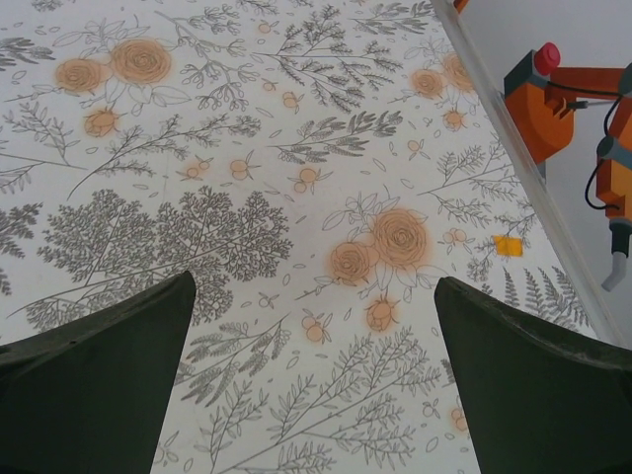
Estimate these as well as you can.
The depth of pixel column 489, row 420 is 0.103 meters.
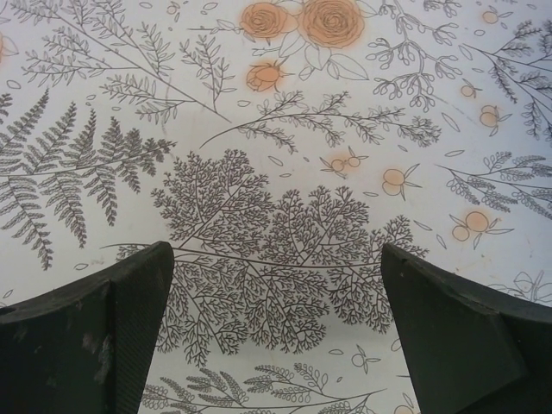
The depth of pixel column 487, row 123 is 0.188 meters.
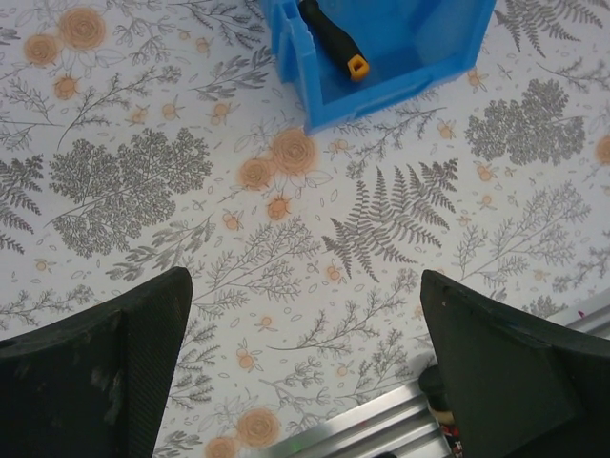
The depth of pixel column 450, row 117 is 0.372 meters.
